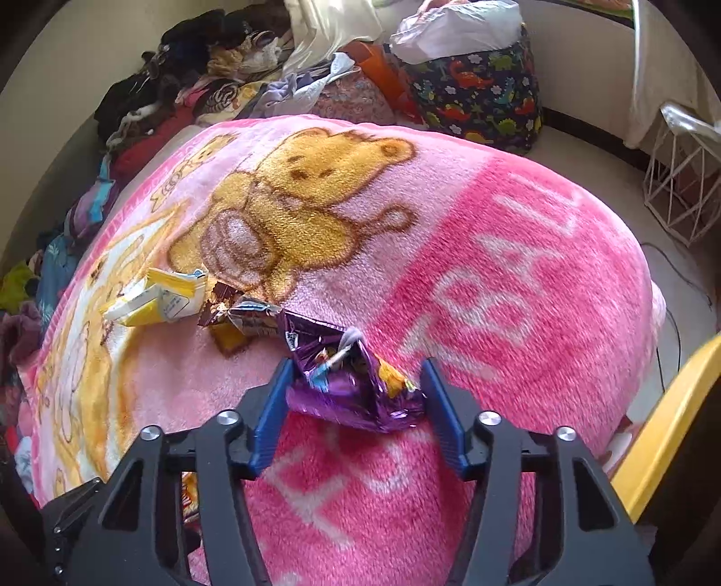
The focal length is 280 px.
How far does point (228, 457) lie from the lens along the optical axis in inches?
2.28

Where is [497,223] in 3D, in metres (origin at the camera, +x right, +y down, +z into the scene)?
(0.074, -0.038, 0.131)

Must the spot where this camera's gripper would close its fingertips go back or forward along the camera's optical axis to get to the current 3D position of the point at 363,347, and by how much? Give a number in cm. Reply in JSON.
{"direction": "back", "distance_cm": 2.7}

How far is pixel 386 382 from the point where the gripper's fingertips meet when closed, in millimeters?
32

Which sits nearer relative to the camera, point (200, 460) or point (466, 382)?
point (200, 460)

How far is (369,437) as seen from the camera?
0.106 metres

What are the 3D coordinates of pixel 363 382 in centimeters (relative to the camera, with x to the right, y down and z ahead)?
(0.2, 3.2, 10.1)

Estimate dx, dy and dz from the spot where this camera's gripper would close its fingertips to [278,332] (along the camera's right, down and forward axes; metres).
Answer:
(-0.044, -0.017, 0.012)

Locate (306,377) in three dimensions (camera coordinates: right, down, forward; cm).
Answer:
(-2.0, 3.2, 10.2)

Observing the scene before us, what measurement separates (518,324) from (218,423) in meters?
0.121

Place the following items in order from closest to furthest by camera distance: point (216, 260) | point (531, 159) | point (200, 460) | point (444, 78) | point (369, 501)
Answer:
point (200, 460) < point (369, 501) < point (216, 260) < point (444, 78) < point (531, 159)

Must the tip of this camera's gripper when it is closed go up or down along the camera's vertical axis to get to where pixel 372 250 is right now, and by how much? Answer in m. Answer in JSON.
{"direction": "up", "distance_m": 0.061}

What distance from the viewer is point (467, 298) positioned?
120 mm

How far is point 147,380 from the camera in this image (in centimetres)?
15.6

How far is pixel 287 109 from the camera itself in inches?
37.05

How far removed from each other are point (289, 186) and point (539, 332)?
19.6 cm

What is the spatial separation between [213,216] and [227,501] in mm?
238

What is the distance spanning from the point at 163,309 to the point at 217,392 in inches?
3.00

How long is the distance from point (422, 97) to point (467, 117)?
200 millimetres

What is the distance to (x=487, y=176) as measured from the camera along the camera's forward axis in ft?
0.491

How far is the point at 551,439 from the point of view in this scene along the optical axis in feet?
0.201

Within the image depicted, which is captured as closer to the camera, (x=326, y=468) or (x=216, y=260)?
(x=326, y=468)

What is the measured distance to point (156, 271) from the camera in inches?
5.64

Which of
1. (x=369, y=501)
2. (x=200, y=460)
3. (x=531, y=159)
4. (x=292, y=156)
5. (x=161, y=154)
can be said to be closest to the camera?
(x=200, y=460)

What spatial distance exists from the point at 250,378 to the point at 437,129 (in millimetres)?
1147

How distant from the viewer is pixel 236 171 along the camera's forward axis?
245mm

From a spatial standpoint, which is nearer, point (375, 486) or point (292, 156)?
point (375, 486)
